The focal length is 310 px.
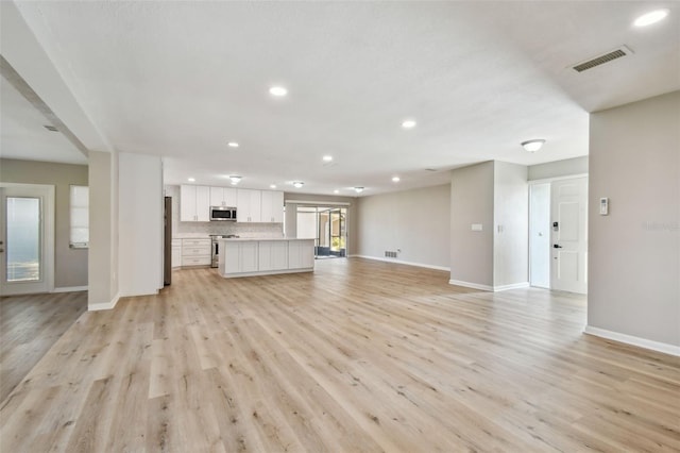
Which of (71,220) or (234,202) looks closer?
(71,220)

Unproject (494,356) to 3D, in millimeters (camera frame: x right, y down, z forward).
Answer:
(1478, 1244, 2920)

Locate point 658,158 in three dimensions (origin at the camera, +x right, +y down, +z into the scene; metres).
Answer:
(3.22, -0.68, 3.09)

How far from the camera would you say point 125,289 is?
529 cm

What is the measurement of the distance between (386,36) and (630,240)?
3.33 meters

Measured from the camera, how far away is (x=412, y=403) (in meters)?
2.13

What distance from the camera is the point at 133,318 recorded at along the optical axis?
4078mm

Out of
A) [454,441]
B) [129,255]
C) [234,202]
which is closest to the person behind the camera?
[454,441]

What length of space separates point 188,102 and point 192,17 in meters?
1.47

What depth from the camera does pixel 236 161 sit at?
19.7ft

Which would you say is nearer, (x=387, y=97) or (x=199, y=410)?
(x=199, y=410)

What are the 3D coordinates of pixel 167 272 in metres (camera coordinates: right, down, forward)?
(-3.64, 0.97, 6.44)

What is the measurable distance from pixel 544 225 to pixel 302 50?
618 cm

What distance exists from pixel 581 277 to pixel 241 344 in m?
6.02

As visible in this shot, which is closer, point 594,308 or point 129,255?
point 594,308

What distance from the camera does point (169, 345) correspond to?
3.17 meters

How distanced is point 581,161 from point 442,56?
192 inches

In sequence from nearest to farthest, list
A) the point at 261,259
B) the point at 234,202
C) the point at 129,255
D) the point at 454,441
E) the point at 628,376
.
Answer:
1. the point at 454,441
2. the point at 628,376
3. the point at 129,255
4. the point at 261,259
5. the point at 234,202

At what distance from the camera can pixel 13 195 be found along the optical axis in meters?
5.84

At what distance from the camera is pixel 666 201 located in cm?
303

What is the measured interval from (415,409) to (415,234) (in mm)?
8345

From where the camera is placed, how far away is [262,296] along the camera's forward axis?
5430 millimetres

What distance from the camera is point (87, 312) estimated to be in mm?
4445
